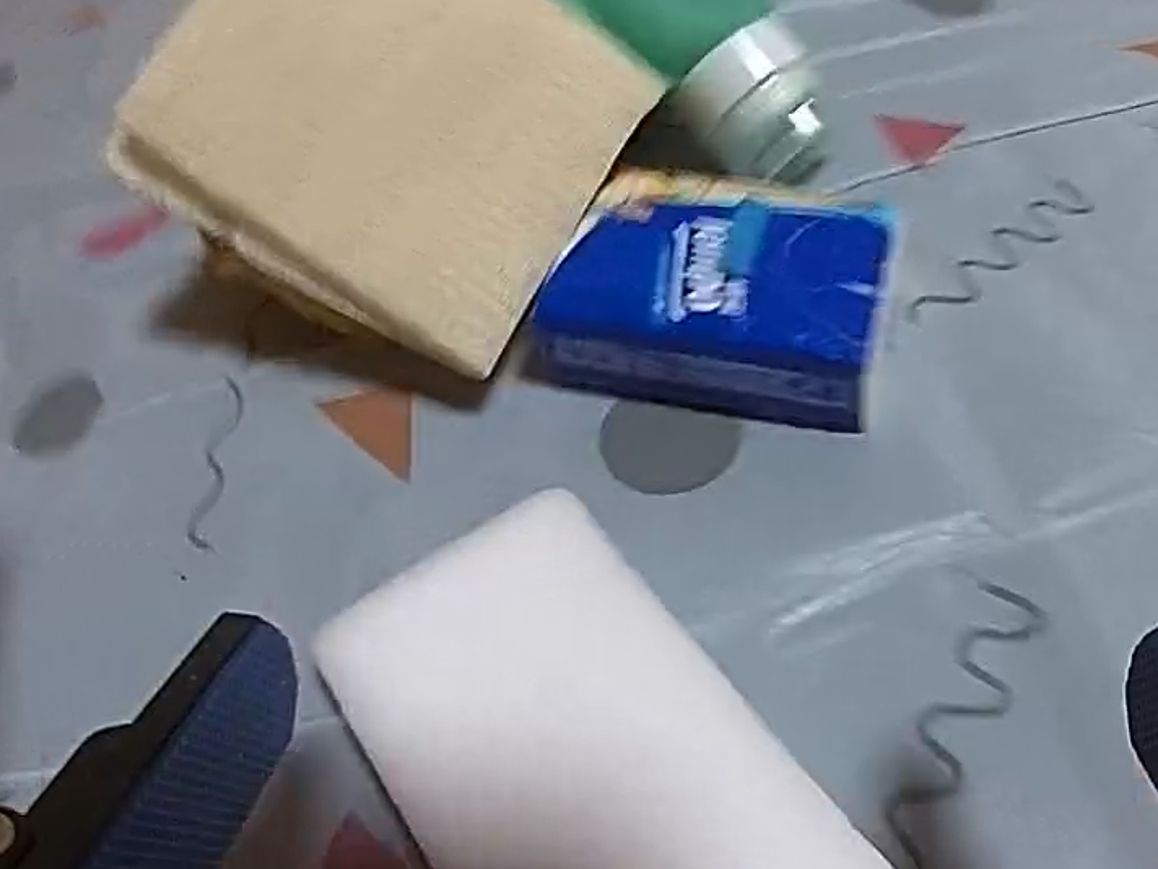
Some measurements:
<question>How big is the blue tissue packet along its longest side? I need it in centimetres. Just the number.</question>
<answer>7.1</answer>
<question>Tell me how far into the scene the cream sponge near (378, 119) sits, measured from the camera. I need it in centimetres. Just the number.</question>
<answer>20.7</answer>
